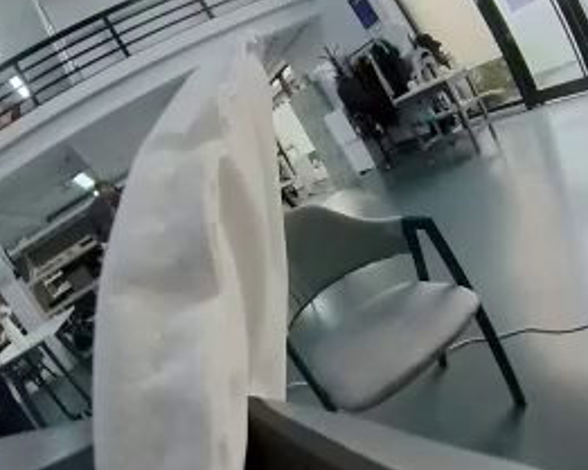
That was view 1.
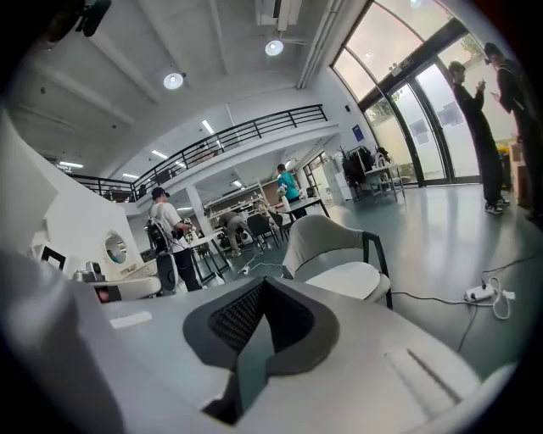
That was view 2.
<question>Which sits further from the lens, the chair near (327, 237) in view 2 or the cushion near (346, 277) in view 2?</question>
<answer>the chair</answer>
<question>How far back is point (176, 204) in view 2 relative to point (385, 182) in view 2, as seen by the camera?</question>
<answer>around 8.6 feet</answer>
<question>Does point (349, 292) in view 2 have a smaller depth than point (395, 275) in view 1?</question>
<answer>yes</answer>
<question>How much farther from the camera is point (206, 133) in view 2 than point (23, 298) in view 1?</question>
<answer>3.1 feet</answer>
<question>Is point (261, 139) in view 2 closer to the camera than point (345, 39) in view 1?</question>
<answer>yes</answer>
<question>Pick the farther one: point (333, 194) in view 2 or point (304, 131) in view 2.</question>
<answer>point (333, 194) in view 2</answer>
